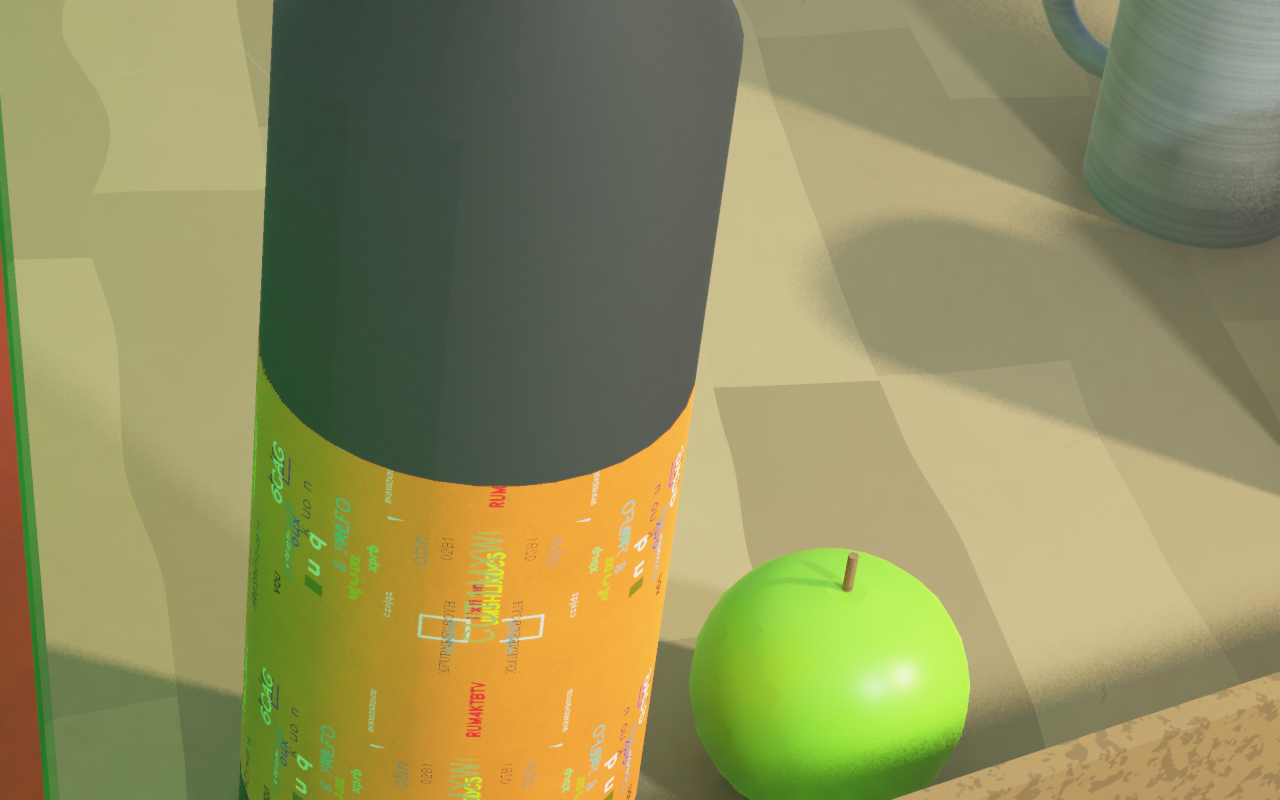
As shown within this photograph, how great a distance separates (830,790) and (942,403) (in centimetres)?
19.3

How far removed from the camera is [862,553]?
0.789 metres

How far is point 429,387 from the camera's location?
62.4cm

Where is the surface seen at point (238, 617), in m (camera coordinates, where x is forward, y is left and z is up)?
(0.831, 0.100, -0.054)

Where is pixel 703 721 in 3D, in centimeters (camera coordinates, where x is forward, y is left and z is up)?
(77.8, -1.5, -7.5)

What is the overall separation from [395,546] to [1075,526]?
11.61 inches

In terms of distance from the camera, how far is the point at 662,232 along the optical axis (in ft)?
2.024

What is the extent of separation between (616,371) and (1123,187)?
0.408m

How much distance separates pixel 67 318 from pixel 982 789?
37.3cm

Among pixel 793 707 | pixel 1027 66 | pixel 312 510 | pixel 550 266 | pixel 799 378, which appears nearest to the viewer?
pixel 550 266

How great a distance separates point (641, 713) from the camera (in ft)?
2.340

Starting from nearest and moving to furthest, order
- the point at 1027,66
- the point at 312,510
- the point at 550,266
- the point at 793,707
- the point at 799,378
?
the point at 550,266
the point at 312,510
the point at 793,707
the point at 799,378
the point at 1027,66

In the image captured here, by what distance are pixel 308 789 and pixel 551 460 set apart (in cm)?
10.8

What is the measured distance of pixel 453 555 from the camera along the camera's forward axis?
0.648 m

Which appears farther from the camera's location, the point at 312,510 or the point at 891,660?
the point at 891,660

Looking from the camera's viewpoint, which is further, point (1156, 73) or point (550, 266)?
point (1156, 73)

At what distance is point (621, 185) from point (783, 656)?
0.620 feet

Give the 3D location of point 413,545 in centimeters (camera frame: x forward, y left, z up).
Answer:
(64.8, 4.4, -2.8)

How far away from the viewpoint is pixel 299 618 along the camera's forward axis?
2.216 ft

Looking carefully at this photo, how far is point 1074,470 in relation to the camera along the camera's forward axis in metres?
0.913

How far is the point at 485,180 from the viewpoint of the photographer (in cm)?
59.4

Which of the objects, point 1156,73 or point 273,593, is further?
point 1156,73

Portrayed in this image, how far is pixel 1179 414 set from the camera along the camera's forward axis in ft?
3.079
